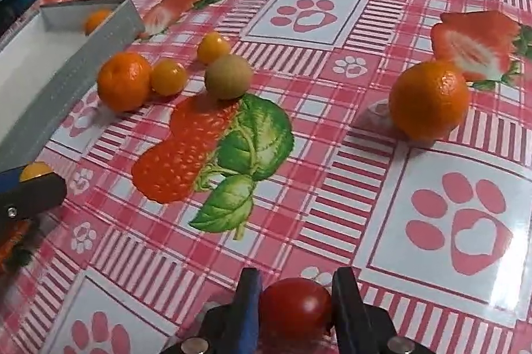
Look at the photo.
Pulling a string tight with the yellow fruit located at x=228, y=76 as the anchor and the orange located at x=430, y=97 as the far end, which way does it stretch in the image, right or left?
right

In image coordinates where y increases downward, which object has the bigger y value: the orange located at x=430, y=97 or the small red tomato located at x=295, y=307?
the small red tomato

To reach the yellow fruit located at x=228, y=76 starting at the orange located at x=430, y=97, which would be the wrong way to move in the image, right or left?
right

Reading the photo row by row from the top, which of the orange located at x=430, y=97 or the small red tomato located at x=295, y=307 would you reach first?
the orange

